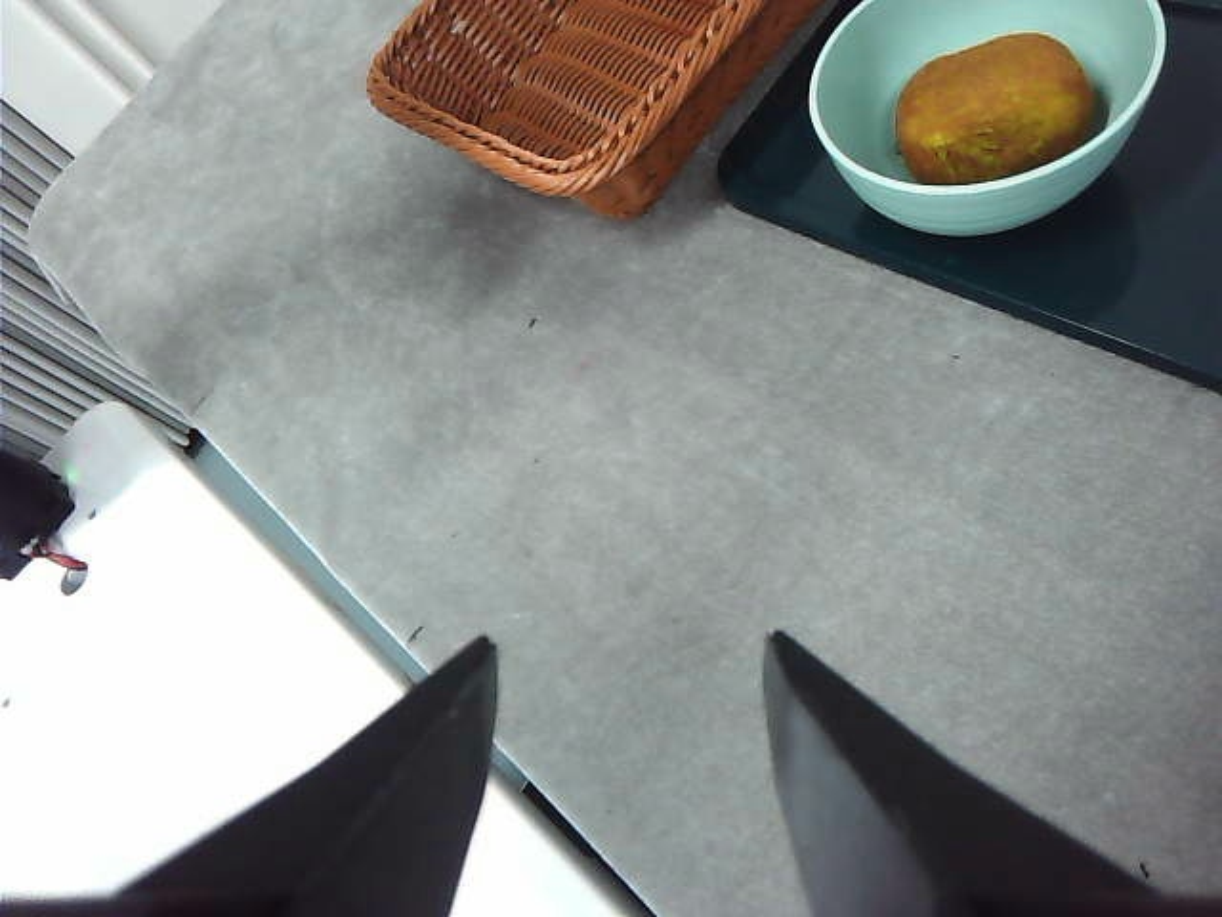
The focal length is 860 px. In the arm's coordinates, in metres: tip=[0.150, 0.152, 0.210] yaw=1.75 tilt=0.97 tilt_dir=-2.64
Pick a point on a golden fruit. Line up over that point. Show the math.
Golden fruit: at (993, 106)
Going straight down, the gripper lands at: (873, 829)
Offset right in the picture ≈ 0.084 m
Offset up in the picture ≈ 0.235 m
Picture right, in the arm's axes = (cos(yaw), sin(yaw)) = (cos(1.75), sin(1.75)) = (-0.178, 0.984)
Picture up, in the arm's axes = (-sin(yaw), cos(yaw)) = (-0.984, -0.178)
Move = offset right × picture right + offset up × picture up = 0.084 × (-0.178, 0.984) + 0.235 × (-0.984, -0.178) = (-0.246, 0.041) m
Target = tip + move = (0.150, 0.152) + (-0.246, 0.041) = (-0.096, 0.193) m
Length of the move = √((-0.246)² + 0.041²) = 0.249 m
Lined up to begin with (within 0.02 m)? 0.249 ≥ 0.02, so no
